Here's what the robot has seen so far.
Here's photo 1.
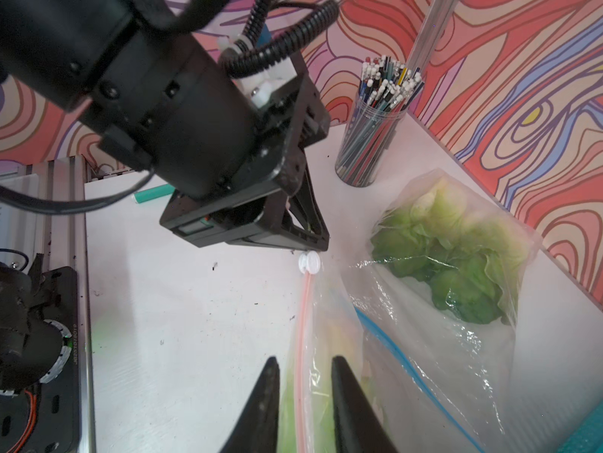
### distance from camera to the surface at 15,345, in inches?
The surface at 15,345 sits about 8.6 inches away.

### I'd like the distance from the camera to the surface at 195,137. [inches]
About 4.2 inches from the camera.

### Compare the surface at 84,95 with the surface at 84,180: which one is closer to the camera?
The surface at 84,95, I think.

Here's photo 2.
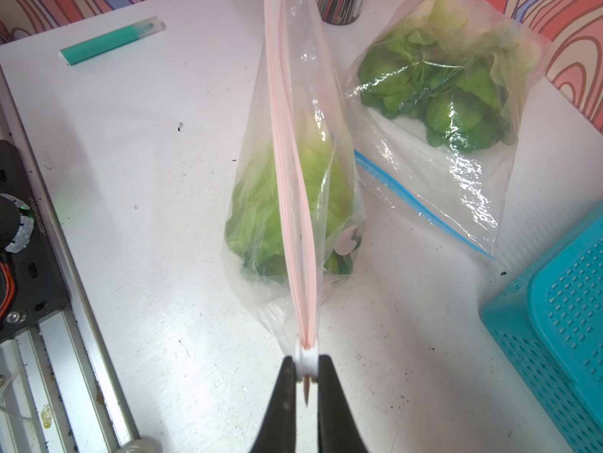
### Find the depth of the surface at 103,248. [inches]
Its depth is about 10.6 inches.

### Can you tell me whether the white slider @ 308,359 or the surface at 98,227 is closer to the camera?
The white slider @ 308,359, it seems.

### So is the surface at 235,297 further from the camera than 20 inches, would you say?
no

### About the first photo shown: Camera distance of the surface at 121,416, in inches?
10.7 inches or so.

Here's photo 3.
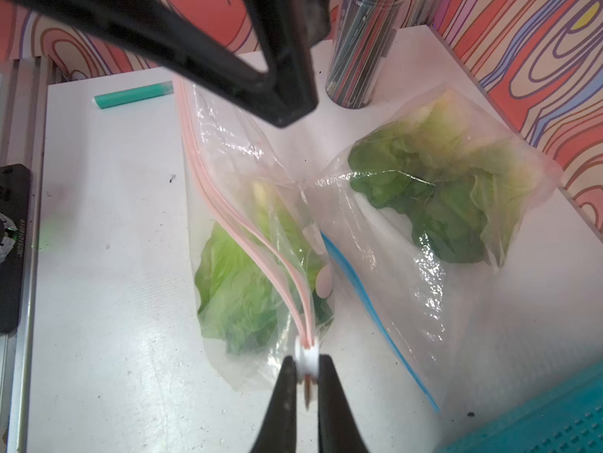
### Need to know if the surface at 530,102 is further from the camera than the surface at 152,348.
yes

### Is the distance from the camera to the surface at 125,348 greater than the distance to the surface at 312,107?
yes

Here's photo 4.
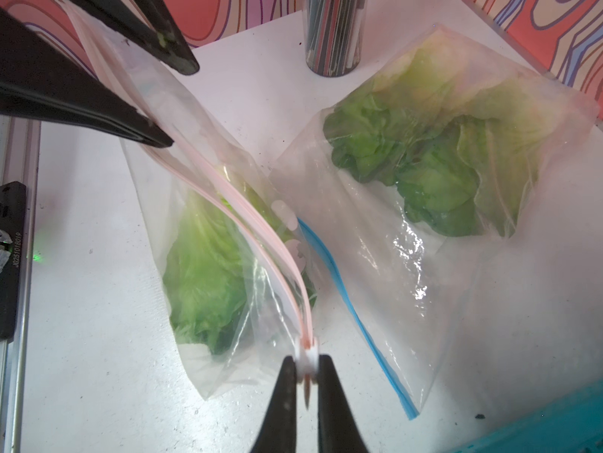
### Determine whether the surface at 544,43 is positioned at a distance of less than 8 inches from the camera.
no

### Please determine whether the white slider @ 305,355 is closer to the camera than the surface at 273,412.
no

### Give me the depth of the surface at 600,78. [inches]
Maybe 12.5 inches.

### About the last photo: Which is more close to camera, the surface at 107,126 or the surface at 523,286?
The surface at 107,126.

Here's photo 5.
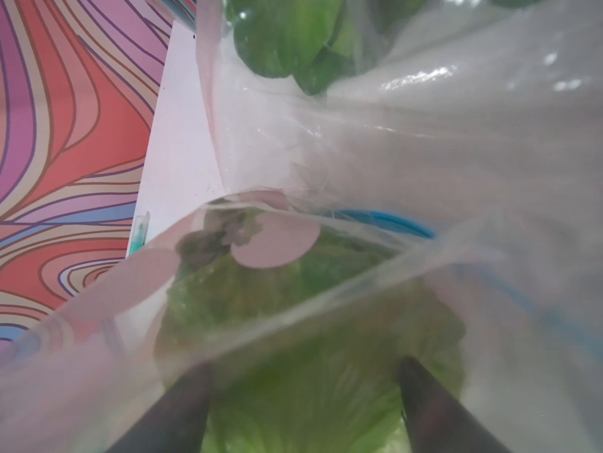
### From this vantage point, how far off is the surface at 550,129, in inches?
3.9 inches, roughly.

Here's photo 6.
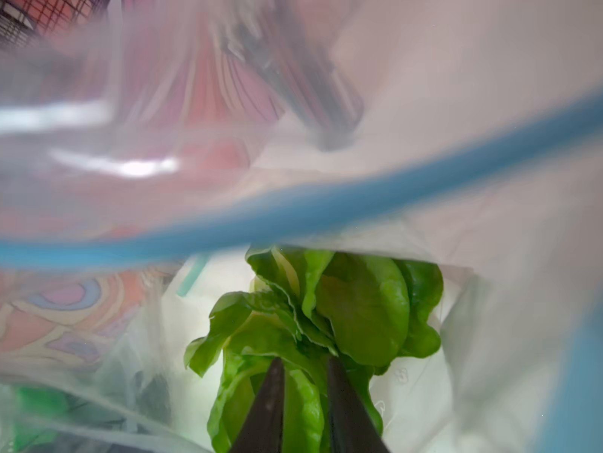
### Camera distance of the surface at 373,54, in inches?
That's 14.4 inches.

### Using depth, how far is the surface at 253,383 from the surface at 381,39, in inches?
~16.8 inches

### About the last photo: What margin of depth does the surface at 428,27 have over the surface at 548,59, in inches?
The surface at 428,27 is farther by 3.9 inches.

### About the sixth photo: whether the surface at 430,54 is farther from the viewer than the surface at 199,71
no

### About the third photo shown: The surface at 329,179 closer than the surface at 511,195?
no

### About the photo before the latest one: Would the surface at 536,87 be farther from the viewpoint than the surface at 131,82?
no

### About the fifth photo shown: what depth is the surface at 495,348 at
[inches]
Around 4.3 inches.

